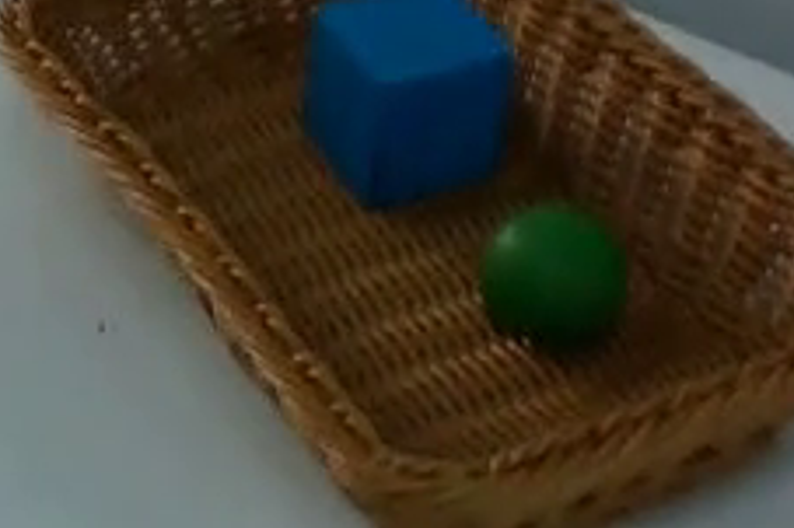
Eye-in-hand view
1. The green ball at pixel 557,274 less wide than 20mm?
no
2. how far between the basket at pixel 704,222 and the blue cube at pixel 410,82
103mm
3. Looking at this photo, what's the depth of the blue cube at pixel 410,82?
687mm
